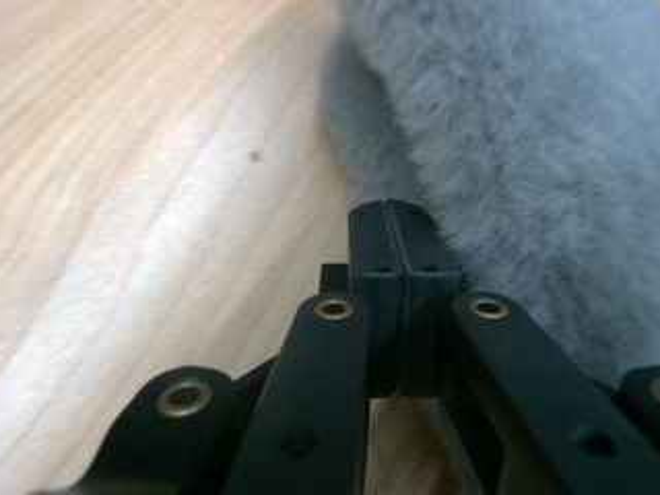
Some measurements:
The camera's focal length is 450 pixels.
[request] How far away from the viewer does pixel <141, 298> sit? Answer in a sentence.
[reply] Pixel <141, 298> sits 11.8 centimetres from the camera.
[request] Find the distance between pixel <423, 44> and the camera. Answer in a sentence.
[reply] From the viewpoint of this photo, pixel <423, 44> is 9.9 centimetres away.
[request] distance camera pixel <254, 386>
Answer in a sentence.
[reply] From the lens, pixel <254, 386> is about 6.9 centimetres away.
